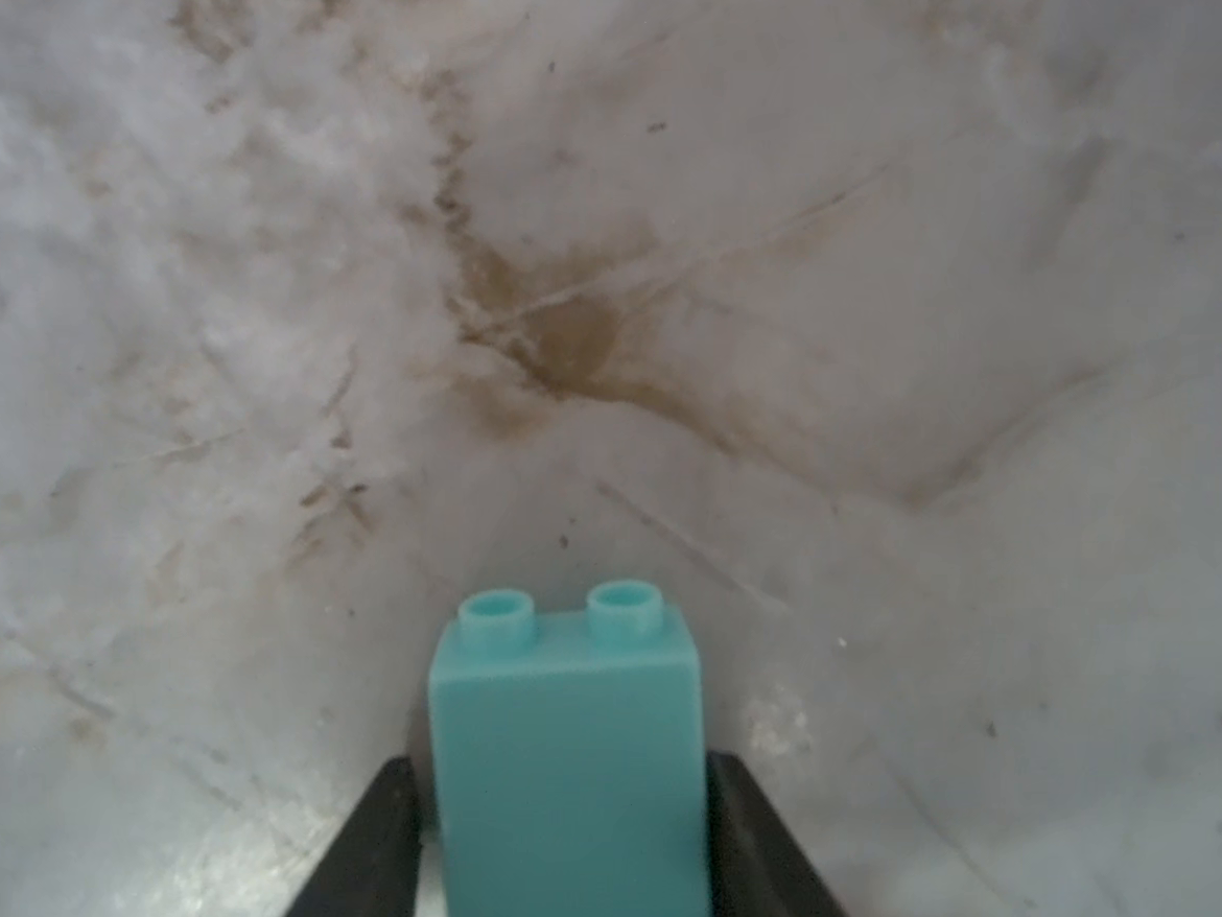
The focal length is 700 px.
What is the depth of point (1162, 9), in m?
0.091
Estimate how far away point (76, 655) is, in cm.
9.5
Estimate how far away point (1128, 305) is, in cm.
9.4
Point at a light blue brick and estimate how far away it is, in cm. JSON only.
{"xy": [562, 697], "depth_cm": 8.1}
